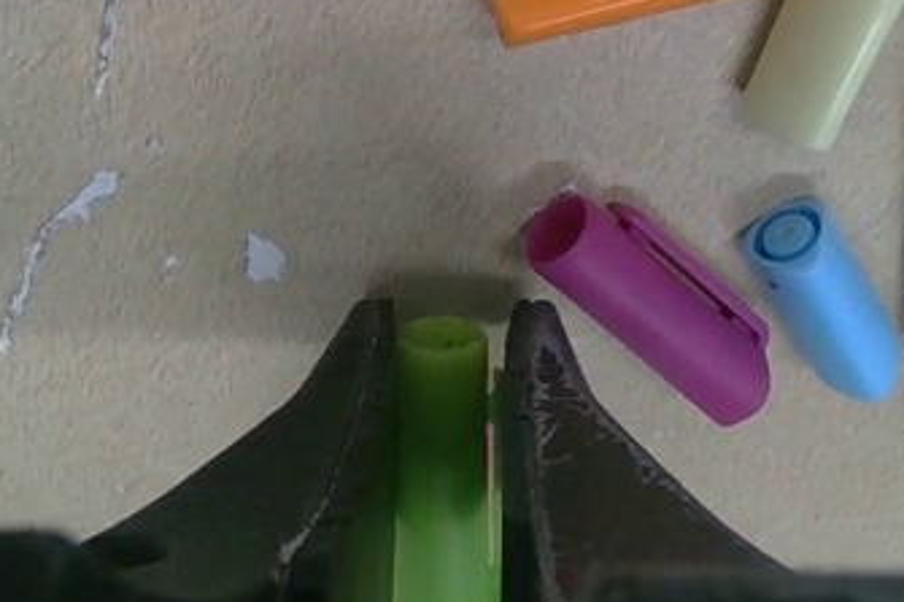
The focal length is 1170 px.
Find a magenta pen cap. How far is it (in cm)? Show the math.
Location: (627, 271)
Opposite edges: (623, 341), (694, 256)
Apparent size = √((694 - 623)² + (341 - 256)²) = 111 px
Physical size ≈ 1.4 cm
Distance = focal length · physical size / apparent size = 1170 · 1.4 / 111 = 14.8 cm
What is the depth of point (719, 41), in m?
0.137
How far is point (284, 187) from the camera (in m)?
0.137
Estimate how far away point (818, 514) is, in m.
0.194
